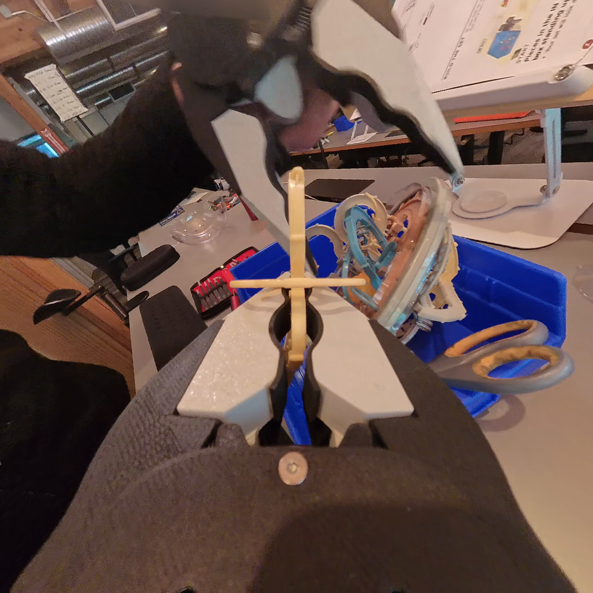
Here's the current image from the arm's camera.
How far from the camera would you say the white document stand at [513, 205] is? Report lengths in cm. -> Estimated at 36.8 cm.
What's farther from the viewpoint: the red tool kit at [218, 288] or the small blue bin at [513, 288]? -> The red tool kit, by depth.
What is the distance between the camera and point [3, 467]? Report lengths in cm. -> Point [3, 467] sits about 18.6 cm away.
Quick one: point [94, 377] nearer the lens than point [493, 513]? (Y/N) -> N
How far away from the viewer does point [415, 157] sit? Report lengths in cm. -> Estimated at 266.1 cm.
How distant is the white document stand at [513, 205] from the small blue bin at [513, 288]? Report lengths in cm. -> About 25.7 cm apart.
what is distance of point [342, 141] to the camera
Report lengths in cm. -> Around 229.9 cm.
If I'm looking through this camera, how far away is point [342, 154]? Report lengths in cm. -> About 238.1 cm.
